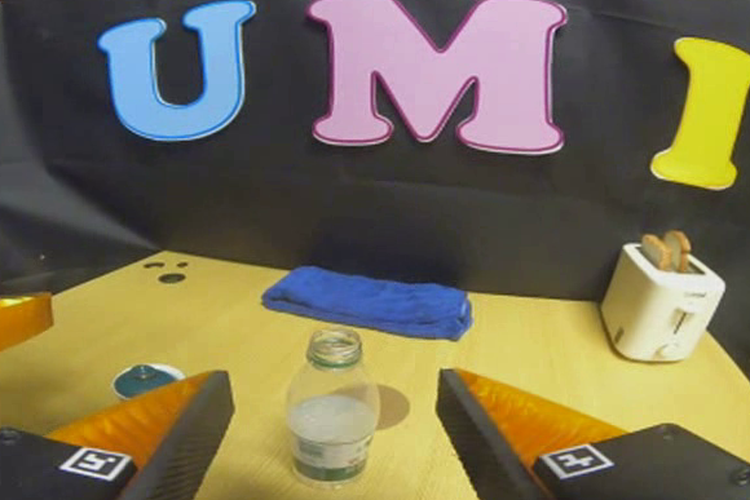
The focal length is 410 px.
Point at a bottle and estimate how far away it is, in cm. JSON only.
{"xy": [335, 390], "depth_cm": 22.4}
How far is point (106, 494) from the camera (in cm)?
6.1
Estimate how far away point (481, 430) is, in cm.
10.3
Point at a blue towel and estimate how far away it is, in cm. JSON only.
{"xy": [420, 310], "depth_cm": 55.6}
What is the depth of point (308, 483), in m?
0.28
